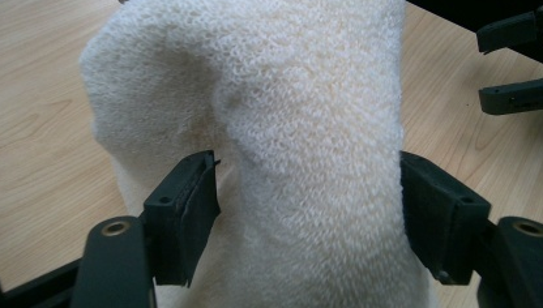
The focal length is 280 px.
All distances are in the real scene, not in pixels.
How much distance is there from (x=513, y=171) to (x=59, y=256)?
330mm

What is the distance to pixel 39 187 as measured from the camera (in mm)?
190

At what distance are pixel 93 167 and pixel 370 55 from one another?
199 mm

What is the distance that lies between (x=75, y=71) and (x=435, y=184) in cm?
29.4

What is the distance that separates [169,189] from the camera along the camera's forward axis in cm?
7.4

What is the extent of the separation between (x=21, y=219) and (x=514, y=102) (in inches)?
13.74

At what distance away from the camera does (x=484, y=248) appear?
64 mm

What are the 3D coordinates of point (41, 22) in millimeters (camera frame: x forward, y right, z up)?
(286, -233, 133)

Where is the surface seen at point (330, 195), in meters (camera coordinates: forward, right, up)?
(0.074, 0.016, -0.011)

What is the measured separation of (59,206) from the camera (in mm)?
184

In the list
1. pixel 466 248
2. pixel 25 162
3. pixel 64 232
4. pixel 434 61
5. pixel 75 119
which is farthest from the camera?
pixel 434 61

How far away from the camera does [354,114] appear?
0.264ft

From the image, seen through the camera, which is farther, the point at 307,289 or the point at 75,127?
the point at 75,127

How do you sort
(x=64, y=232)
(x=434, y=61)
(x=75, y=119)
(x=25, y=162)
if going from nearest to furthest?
1. (x=64, y=232)
2. (x=25, y=162)
3. (x=75, y=119)
4. (x=434, y=61)

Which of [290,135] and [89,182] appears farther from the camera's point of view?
[89,182]

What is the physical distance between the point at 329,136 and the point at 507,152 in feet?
0.79

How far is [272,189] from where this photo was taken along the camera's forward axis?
87mm

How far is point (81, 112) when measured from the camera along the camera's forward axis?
227 millimetres

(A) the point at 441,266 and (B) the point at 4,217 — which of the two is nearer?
(A) the point at 441,266

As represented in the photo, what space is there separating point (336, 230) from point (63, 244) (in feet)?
0.58

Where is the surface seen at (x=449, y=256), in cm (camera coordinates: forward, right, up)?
(6.8, 4.3, -2.5)

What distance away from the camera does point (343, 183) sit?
7.4 centimetres

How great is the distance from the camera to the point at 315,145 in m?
0.08
